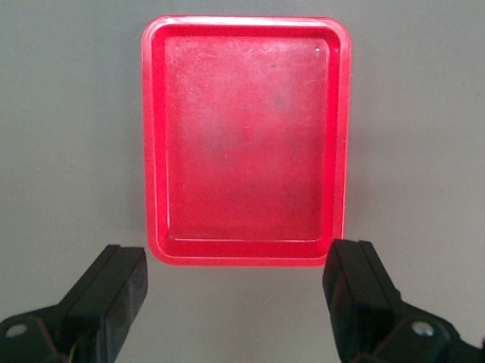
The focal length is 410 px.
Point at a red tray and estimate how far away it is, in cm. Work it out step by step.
Position in the image: (247, 93)
Edge pixels: (246, 17), (246, 265)
Apparent size = 265 − 17 = 248 px
Actual size ≈ 32.9 cm
Distance = focal length × actual size / apparent size = 410 × 32.9 / 248 = 54.4 cm
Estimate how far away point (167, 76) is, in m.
0.55
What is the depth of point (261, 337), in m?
0.60
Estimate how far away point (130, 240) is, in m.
0.58
